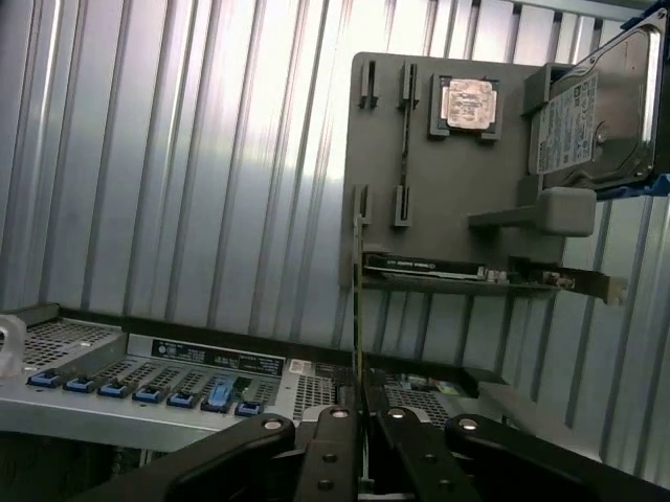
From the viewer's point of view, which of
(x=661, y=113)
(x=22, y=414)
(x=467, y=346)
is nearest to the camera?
(x=22, y=414)

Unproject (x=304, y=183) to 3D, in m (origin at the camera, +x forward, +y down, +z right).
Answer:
(0.381, -0.067, -0.027)

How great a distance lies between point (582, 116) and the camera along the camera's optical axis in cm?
29.6

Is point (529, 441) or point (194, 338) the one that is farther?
point (194, 338)

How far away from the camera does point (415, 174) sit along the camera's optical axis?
1.234 feet

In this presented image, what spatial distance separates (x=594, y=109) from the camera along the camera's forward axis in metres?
0.284

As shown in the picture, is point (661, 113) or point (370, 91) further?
point (370, 91)

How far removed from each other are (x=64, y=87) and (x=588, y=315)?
1.774ft

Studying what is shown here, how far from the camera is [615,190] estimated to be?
0.263 m

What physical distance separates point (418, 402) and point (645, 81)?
0.255 meters

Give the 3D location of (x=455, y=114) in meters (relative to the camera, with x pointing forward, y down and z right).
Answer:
(0.364, -0.126, 0.108)

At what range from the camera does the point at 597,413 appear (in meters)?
0.400

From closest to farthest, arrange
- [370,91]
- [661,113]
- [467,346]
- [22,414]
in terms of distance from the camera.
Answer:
[22,414] < [661,113] < [370,91] < [467,346]

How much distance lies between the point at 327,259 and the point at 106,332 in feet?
0.671

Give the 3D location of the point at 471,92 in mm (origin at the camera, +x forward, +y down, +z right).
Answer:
(364, -145, 122)

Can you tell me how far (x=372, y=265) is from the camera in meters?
0.312

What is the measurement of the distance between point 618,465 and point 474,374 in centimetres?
19.3

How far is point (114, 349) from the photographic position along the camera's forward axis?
13.47 inches

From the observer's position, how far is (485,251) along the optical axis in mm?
380

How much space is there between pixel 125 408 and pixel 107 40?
33.4 cm

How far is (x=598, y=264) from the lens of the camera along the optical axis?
0.397 metres

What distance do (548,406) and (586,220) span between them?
23.5 cm

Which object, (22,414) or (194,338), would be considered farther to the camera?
(194,338)
